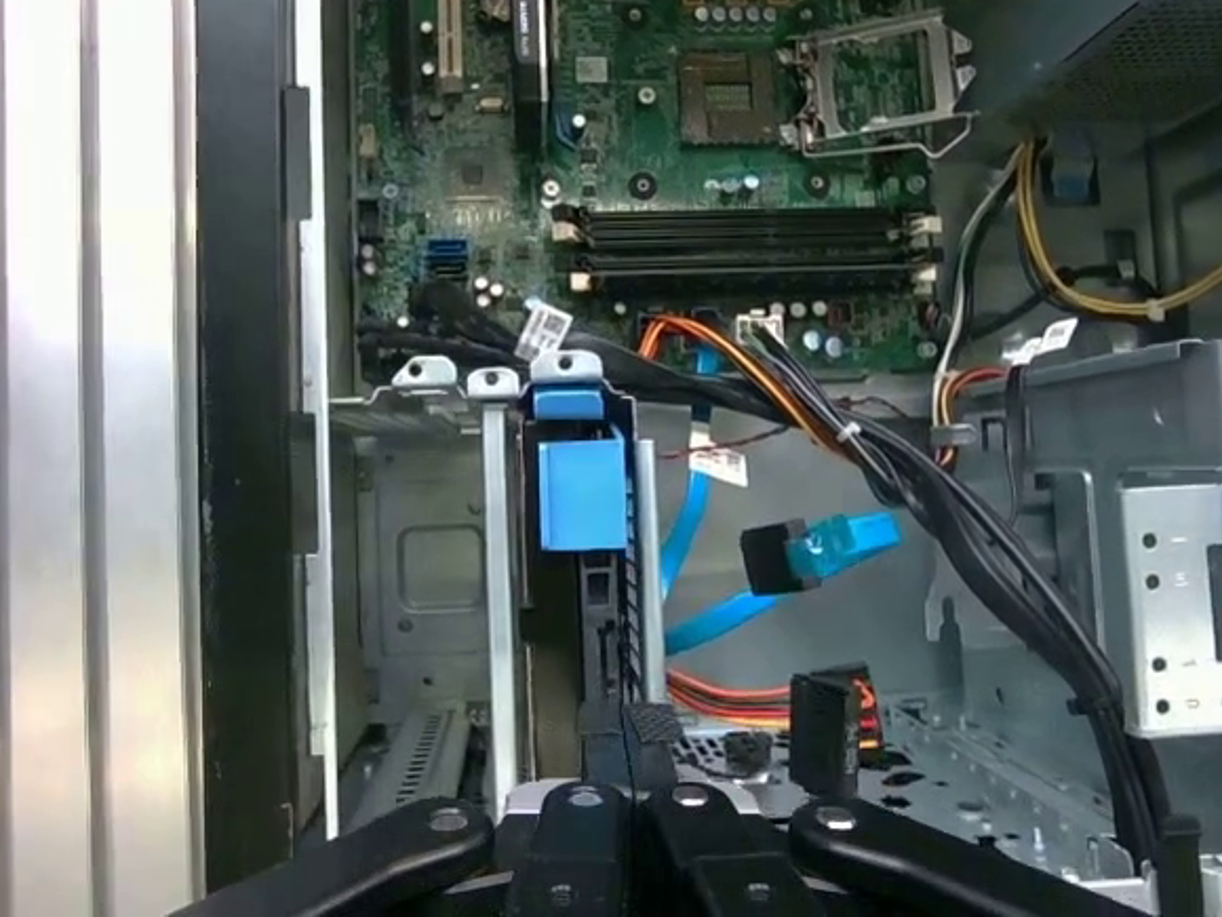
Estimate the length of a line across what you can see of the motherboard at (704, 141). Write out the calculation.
True size ~ 23.2 cm
Edge pixels: (355, 141), (915, 141)
Apparent size = 915 - 355 = 560 px
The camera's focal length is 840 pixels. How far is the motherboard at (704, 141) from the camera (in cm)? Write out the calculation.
Distance = focal length * true size / apparent size = 840 * 23.2 / 560 = 34.8 cm
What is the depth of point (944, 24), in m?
0.351
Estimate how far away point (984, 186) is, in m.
0.366
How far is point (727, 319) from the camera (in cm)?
33.8
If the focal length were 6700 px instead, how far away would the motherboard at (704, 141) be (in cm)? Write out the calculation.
Distance = focal length * true size / apparent size = 6700 * 23.2 / 560 = 277.6 cm
